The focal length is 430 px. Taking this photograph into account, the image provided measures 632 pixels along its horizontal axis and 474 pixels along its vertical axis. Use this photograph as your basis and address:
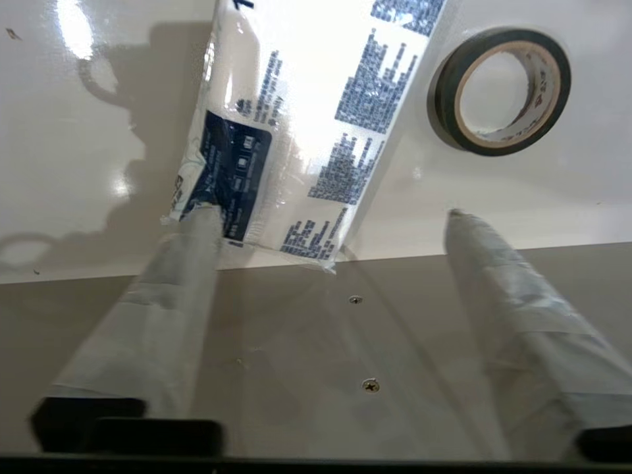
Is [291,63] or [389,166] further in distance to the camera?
[389,166]

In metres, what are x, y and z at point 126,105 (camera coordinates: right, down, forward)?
(-0.109, -0.075, 0.240)

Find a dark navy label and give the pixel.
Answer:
(239, 167)

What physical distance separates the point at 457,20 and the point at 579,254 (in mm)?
178

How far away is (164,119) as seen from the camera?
0.246m

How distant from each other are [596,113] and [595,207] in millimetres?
65

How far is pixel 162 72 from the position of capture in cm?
23.4

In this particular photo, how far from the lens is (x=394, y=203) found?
0.283 meters

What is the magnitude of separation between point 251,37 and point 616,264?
0.890 feet

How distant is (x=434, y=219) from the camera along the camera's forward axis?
290mm

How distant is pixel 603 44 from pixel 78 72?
0.293 metres

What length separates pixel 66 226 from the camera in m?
0.274

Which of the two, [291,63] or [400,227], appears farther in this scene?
[400,227]

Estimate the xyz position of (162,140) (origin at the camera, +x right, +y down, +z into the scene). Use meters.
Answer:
(-0.092, -0.057, 0.252)

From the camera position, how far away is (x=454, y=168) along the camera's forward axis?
0.276m

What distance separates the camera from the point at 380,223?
28.8cm

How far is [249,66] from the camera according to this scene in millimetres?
195
